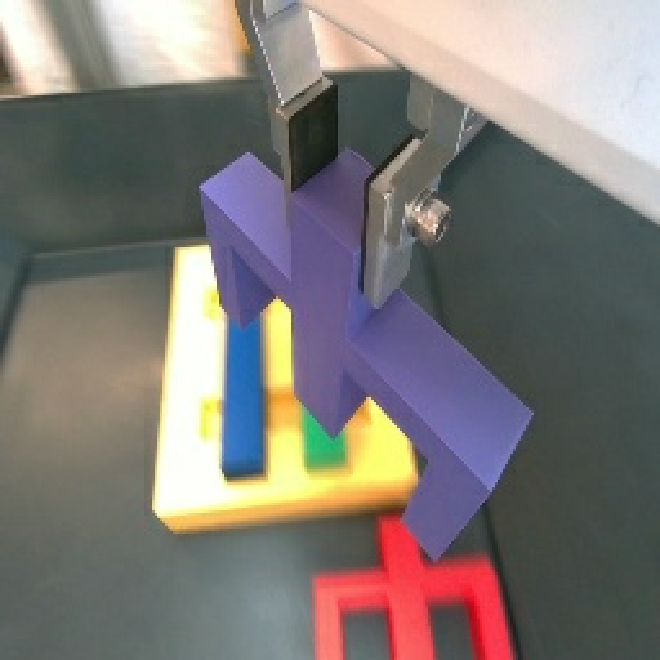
Question: Which one is closer up, the spot at (491, 506) or the spot at (45, 333)?
Answer: spot at (491, 506)

Question: So how far away from us is the spot at (467, 233) in this picture in metres?
Answer: 0.479

Question: Give me the depth of the board at (181, 465). Measure in metres.
Answer: 0.359

